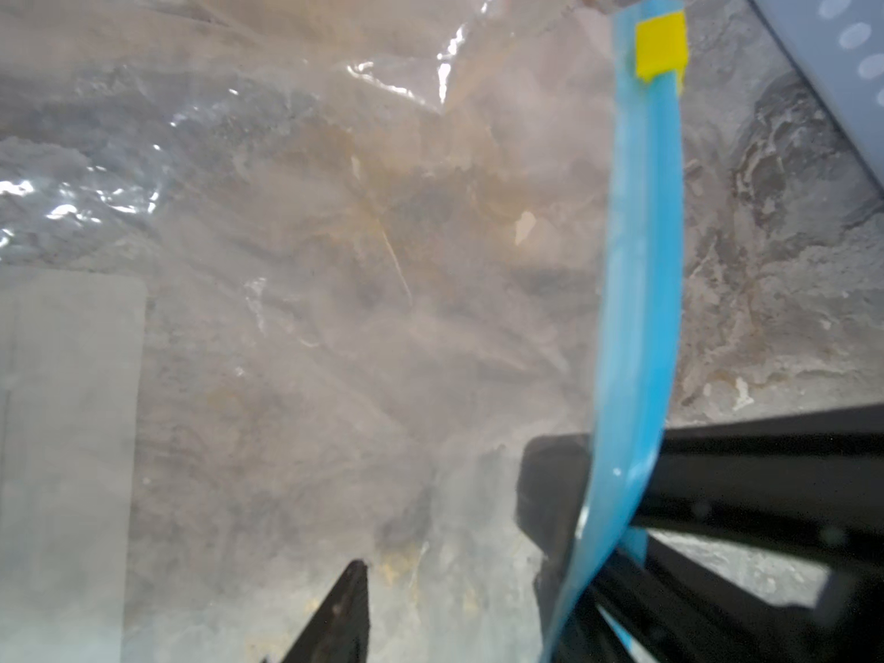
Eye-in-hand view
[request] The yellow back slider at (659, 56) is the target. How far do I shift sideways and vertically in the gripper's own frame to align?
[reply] 3.8 cm right; 10.2 cm up
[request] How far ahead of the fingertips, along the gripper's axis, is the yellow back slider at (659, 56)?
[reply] ~2.6 cm
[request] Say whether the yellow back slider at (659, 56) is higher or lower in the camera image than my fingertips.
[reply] higher
